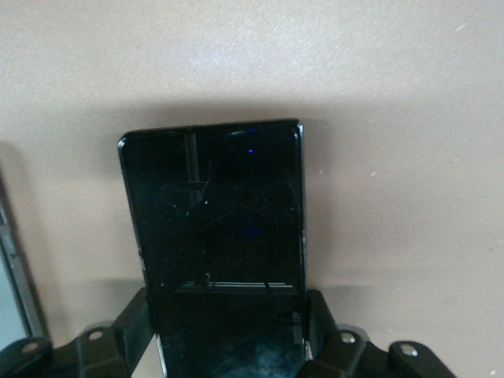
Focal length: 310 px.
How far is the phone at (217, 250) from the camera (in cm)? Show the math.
True size ≈ 7.0 cm
Endpoints: (140, 253), (304, 248)
Size in the image = sqrt((304 - 140)^2 + (253 - 248)^2) = 164 px
Depth = focal length * true size / size in the image = 310 * 7.0 / 164 = 13.2 cm
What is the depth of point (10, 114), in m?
0.122
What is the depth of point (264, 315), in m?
0.136
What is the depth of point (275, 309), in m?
0.134
